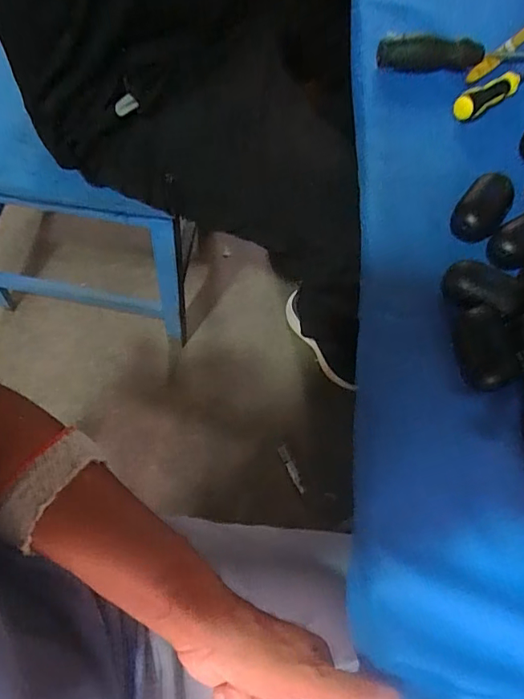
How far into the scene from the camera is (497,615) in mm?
317

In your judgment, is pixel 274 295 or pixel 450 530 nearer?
pixel 450 530

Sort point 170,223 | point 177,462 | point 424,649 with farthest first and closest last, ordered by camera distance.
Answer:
1. point 177,462
2. point 170,223
3. point 424,649

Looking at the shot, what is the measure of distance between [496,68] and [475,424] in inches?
15.53

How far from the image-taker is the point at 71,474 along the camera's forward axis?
0.994 ft

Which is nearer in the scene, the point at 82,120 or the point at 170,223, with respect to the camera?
the point at 82,120

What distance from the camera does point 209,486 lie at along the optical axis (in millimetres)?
977

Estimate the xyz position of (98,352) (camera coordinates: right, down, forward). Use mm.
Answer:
(-368, 10, 1089)

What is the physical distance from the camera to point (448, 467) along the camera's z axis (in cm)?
36.5

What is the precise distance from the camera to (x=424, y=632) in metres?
0.311

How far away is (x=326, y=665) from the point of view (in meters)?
0.280

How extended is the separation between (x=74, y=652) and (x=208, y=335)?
2.756 ft

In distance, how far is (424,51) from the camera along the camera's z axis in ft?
1.783

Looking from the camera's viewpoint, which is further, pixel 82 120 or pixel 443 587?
pixel 82 120

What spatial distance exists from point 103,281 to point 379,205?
91.1 centimetres

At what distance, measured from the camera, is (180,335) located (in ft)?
3.448

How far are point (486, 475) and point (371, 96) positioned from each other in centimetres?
38.8

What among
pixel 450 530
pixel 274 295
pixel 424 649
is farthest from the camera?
pixel 274 295

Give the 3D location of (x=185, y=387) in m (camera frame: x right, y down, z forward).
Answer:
(-0.168, 0.085, 1.062)

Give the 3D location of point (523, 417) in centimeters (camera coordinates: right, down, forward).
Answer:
(19.4, 5.2, 36.9)

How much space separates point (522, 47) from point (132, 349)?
0.846 m

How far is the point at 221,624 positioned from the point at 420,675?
0.445ft

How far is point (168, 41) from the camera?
0.587m
